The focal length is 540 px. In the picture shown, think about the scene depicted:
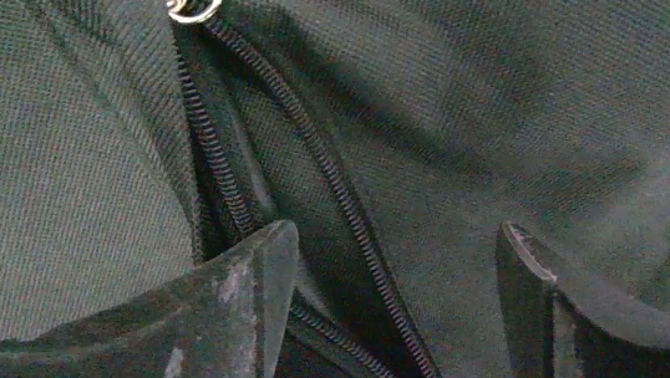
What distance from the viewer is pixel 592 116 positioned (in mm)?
149

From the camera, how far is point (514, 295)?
0.362ft

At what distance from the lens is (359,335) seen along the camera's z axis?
0.17 meters

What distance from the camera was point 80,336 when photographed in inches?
3.06

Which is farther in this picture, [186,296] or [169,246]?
[169,246]

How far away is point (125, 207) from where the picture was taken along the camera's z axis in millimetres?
141

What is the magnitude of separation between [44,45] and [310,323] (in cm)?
9.4

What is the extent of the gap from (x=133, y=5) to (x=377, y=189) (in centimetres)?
7.5

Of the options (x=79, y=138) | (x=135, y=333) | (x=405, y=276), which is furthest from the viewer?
(x=405, y=276)

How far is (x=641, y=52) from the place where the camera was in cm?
14.2

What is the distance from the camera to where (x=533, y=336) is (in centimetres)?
9.4

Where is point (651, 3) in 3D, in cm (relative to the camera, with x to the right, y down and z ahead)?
(8.8, -5.2, 13.7)

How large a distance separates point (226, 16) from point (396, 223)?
0.235 ft

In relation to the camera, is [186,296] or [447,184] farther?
[447,184]

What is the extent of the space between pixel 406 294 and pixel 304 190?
0.148ft

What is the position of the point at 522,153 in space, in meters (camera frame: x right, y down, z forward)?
(0.055, -0.010, 0.153)

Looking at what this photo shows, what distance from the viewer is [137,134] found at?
13.4 cm

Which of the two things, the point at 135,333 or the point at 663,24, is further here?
the point at 663,24

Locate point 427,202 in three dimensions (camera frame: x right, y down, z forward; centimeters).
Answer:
(2.7, 0.4, 15.7)

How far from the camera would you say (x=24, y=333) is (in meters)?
0.15

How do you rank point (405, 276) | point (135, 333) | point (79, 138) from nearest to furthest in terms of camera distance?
point (135, 333) < point (79, 138) < point (405, 276)

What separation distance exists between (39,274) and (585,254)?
159 millimetres
